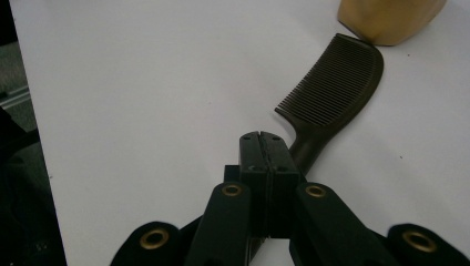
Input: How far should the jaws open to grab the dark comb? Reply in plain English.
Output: Probably around 0.049m.
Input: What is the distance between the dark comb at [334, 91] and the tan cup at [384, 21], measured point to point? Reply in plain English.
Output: Looks like 0.069m.
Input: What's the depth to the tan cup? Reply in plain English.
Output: Roughly 0.189m from the viewpoint.
